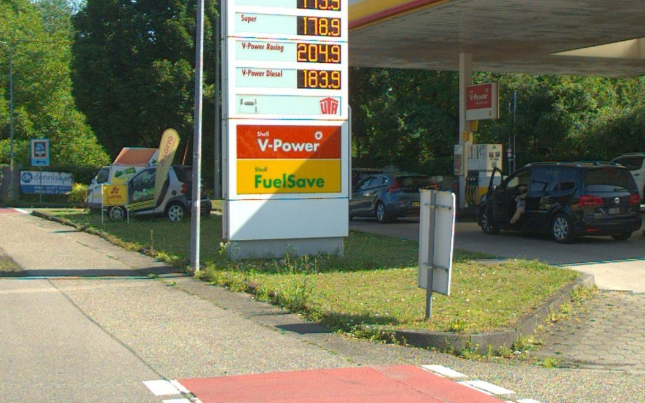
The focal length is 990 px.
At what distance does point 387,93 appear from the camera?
160 ft

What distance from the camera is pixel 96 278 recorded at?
50.1 ft

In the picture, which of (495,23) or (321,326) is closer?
(321,326)

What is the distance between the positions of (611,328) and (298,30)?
7290mm

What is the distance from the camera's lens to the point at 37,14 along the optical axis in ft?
228

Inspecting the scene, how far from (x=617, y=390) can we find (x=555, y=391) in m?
0.51

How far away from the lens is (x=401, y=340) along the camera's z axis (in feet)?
31.2

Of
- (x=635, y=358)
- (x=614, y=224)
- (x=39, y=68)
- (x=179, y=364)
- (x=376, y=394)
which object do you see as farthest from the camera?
(x=39, y=68)

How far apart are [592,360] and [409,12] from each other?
13.8m

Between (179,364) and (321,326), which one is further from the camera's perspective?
(321,326)

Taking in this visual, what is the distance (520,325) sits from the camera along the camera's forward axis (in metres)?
10.1

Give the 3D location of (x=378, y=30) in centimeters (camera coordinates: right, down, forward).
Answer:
(141, -409, 2462)

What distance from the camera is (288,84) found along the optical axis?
15763 millimetres

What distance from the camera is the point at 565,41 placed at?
88.1 ft

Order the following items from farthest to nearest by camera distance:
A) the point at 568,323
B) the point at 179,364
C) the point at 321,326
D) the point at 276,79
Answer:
the point at 276,79 > the point at 568,323 > the point at 321,326 > the point at 179,364

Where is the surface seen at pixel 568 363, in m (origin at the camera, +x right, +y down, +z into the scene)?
(2.34, 1.47, 9.32)

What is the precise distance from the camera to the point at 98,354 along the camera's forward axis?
8.56 metres

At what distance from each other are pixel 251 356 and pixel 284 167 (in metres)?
7.38

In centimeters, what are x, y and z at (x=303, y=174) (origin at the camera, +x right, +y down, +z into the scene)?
(-29, -41, 1591)

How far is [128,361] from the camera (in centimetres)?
835

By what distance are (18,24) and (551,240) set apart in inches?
1950

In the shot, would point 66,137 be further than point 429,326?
Yes

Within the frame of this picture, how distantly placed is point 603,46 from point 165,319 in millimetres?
23499
